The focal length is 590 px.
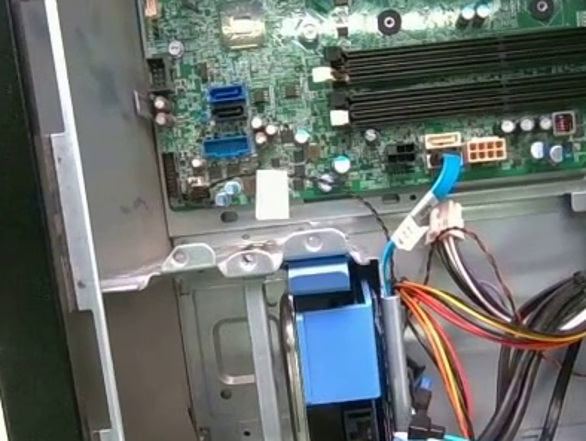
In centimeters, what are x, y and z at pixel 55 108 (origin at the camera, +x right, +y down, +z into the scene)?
(-5.8, -2.7, 15.2)

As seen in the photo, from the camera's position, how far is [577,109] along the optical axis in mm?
291

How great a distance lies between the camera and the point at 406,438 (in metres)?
0.16

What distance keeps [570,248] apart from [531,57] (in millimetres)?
100

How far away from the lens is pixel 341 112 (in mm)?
277

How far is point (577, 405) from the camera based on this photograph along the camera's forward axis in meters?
0.31

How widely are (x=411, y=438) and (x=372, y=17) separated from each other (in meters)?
0.21

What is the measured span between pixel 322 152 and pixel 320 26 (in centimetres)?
6.2

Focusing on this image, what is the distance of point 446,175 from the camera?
0.25m

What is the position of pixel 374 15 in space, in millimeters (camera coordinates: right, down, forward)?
(40, -100, 297)

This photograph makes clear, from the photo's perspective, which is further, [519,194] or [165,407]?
[519,194]

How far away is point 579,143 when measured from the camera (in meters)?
0.29

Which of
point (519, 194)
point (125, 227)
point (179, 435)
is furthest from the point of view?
point (519, 194)

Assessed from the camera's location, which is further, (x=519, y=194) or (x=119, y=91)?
(x=519, y=194)

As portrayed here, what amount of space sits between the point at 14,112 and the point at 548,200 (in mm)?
254

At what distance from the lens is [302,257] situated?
159 mm

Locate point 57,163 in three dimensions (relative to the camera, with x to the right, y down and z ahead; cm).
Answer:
(-5.8, -1.4, 15.2)

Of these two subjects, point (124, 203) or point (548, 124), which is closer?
point (124, 203)

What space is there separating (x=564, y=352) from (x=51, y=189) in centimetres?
27.2

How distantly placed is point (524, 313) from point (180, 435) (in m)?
0.17

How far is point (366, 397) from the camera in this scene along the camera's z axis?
0.16 metres

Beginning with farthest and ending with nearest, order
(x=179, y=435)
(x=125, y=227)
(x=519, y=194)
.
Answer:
1. (x=519, y=194)
2. (x=179, y=435)
3. (x=125, y=227)

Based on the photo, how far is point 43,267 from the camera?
148 millimetres
